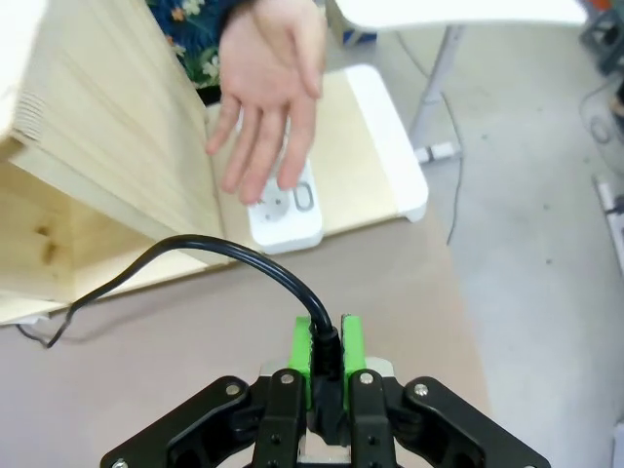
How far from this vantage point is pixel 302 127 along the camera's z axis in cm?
25.2

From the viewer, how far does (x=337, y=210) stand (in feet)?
1.232

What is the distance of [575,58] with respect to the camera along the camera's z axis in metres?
1.516

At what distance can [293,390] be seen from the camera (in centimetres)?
9.6

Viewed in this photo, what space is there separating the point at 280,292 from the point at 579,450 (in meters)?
1.613

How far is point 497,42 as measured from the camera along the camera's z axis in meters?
1.532

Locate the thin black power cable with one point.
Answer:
(201, 241)

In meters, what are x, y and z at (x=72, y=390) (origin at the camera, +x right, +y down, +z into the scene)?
(-0.344, 0.212, 0.392)

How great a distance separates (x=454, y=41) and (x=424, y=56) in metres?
0.992

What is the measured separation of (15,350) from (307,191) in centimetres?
53.5

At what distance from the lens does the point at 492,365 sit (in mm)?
1163

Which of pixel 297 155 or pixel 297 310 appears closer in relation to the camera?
pixel 297 155

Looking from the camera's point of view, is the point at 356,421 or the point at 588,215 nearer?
the point at 356,421

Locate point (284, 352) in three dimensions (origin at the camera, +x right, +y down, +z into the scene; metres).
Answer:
(-0.033, 0.127, 0.394)

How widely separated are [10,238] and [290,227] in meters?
0.288

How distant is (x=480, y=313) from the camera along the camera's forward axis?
1.217 metres

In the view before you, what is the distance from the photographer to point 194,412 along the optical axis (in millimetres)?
86

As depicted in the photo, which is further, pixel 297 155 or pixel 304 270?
pixel 304 270
